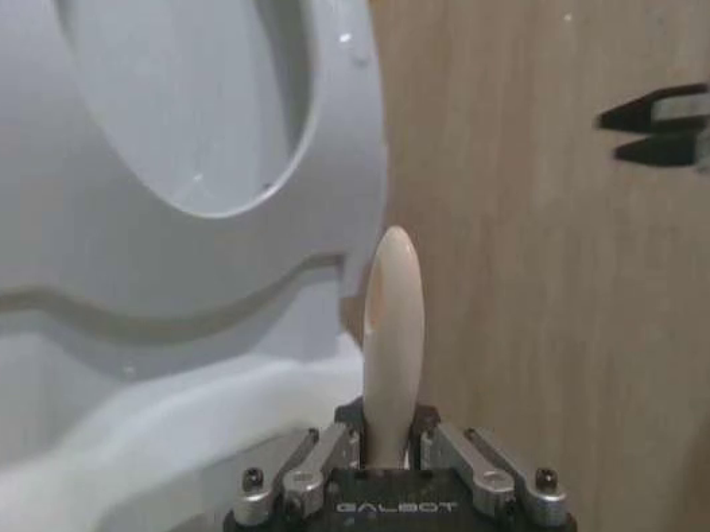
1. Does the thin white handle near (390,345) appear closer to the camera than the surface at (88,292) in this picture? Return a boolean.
true
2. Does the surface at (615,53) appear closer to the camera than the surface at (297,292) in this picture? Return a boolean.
false
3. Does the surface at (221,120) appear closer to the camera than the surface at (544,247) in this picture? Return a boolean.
true
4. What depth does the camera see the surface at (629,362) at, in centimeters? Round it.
60
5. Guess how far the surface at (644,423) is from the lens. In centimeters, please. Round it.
59
